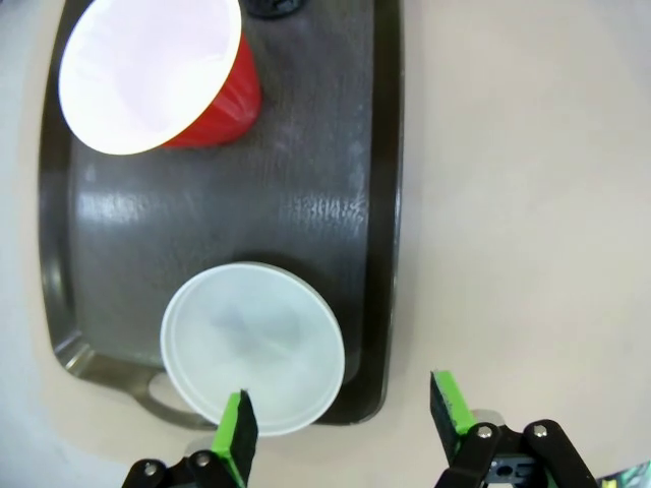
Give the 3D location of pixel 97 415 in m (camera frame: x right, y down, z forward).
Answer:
(-0.198, 0.147, 0.268)

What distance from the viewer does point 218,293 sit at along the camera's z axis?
22.7 cm

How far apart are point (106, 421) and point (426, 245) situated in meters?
0.306

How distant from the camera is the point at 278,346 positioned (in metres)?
0.235

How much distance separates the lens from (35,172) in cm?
23.2

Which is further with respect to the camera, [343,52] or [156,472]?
[343,52]

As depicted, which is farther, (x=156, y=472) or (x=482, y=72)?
(x=482, y=72)

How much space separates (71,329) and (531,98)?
15.70 inches

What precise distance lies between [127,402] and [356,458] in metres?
0.196

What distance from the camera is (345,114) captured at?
0.734ft

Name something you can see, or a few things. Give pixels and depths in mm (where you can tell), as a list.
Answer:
- tray [336, 204]: 233 mm
- red cup [158, 73]
- bowl [254, 345]: 236 mm

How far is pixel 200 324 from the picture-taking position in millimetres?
230

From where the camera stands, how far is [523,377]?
0.259m

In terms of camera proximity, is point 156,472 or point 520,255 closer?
point 156,472

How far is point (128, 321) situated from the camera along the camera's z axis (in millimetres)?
246

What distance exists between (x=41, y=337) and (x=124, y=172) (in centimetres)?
17.2

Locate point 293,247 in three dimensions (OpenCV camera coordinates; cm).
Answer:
(-1.6, -0.3, 23.8)

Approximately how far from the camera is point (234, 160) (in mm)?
228
